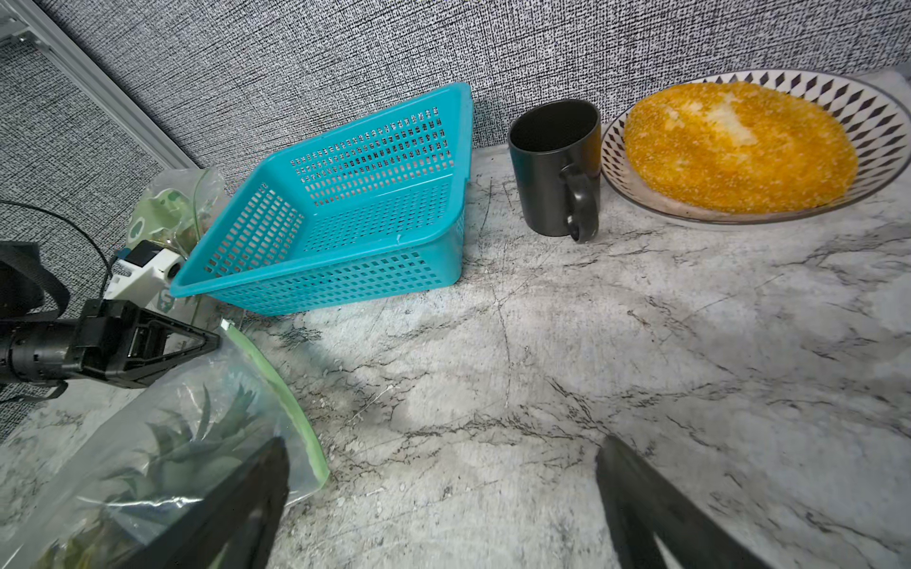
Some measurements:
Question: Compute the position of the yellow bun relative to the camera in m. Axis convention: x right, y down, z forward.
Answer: [0.227, -0.093, 0.247]

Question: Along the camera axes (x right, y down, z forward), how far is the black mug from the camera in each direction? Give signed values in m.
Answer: [0.115, -0.136, 0.329]

